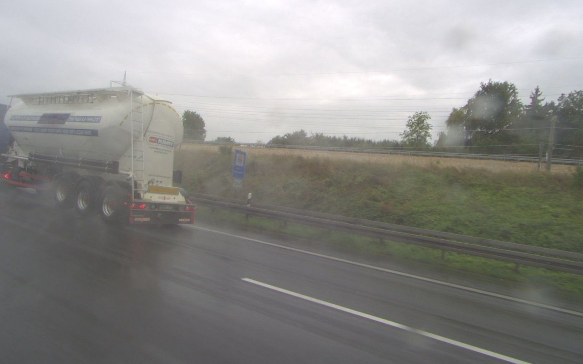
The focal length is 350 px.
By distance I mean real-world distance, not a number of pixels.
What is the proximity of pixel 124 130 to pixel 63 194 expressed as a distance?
3.41m

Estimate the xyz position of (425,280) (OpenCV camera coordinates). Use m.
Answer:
(2.98, 2.10, 7.72)

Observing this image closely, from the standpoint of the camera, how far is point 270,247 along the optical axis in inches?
371

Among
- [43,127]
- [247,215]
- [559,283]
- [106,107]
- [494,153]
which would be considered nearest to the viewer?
[559,283]

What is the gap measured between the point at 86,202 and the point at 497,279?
11.6 metres

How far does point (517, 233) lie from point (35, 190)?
707 inches

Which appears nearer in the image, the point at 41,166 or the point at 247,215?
the point at 41,166

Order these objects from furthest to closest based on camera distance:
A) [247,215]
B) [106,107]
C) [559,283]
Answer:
1. [247,215]
2. [106,107]
3. [559,283]

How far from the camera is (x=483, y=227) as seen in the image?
1296 centimetres

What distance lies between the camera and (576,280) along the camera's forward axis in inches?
366

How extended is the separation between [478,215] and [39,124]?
53.8 ft

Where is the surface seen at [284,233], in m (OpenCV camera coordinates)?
(-0.26, 1.93, 13.49)

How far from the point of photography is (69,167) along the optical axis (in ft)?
37.0

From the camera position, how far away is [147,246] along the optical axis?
9213 mm

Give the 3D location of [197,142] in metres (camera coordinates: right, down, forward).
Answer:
(-2.87, -1.14, 10.86)

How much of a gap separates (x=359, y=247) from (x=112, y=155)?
812 centimetres

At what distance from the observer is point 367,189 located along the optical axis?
17364mm

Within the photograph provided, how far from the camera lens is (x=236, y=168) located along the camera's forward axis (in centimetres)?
1634

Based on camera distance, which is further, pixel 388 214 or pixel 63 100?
pixel 388 214

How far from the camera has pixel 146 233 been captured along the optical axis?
9.30 metres

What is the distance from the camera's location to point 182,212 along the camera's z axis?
9.82 meters

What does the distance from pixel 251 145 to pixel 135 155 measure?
7.08 meters
